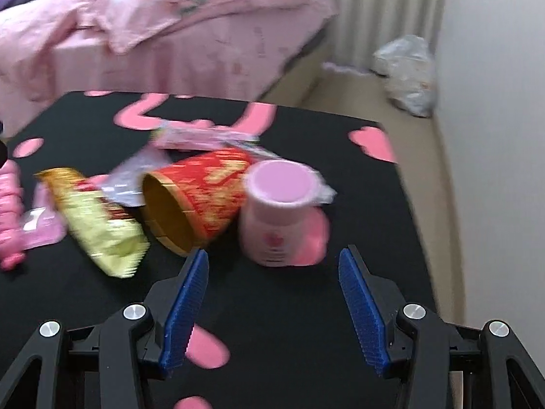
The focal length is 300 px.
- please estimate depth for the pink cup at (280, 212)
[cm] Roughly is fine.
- Approximately 19 cm.
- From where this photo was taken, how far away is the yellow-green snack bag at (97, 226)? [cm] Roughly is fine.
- Approximately 20 cm.
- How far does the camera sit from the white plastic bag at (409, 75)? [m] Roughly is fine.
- Approximately 1.49 m.
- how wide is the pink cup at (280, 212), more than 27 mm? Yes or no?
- Yes.
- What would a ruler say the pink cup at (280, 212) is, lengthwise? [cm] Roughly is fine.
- Approximately 8 cm.
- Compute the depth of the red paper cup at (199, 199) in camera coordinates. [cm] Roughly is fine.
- Approximately 20 cm.
